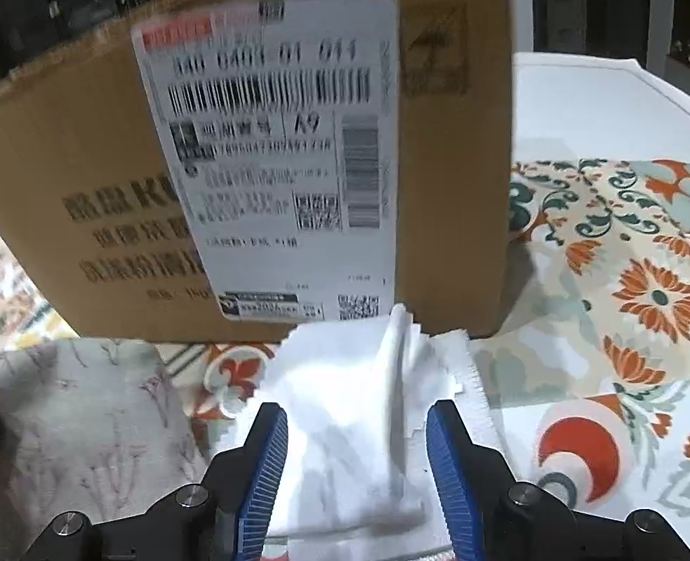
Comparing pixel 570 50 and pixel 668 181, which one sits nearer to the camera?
pixel 668 181

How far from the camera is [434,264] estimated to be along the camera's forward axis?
14.8 centimetres

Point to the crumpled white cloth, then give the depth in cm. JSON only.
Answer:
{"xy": [349, 448], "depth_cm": 13.5}

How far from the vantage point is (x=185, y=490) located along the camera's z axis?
76 millimetres

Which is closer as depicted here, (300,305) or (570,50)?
(300,305)

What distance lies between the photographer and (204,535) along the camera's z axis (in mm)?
68

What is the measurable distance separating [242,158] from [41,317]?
230 mm

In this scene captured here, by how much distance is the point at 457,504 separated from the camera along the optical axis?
0.081 m

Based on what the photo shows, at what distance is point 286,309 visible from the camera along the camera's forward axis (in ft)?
0.570

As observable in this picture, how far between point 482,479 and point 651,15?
2795mm

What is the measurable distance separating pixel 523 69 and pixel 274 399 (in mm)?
468

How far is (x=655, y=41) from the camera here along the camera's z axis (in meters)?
1.697

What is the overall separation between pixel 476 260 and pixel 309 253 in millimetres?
58

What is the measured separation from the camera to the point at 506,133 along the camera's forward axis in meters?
0.112

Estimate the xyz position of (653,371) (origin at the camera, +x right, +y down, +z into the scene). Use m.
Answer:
(0.131, 0.037, 0.147)

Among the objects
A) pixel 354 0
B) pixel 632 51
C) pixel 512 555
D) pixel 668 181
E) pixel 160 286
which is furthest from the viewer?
pixel 632 51

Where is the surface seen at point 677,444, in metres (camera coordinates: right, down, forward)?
(0.129, 0.062, 0.122)

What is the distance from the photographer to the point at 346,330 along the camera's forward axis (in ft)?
0.557
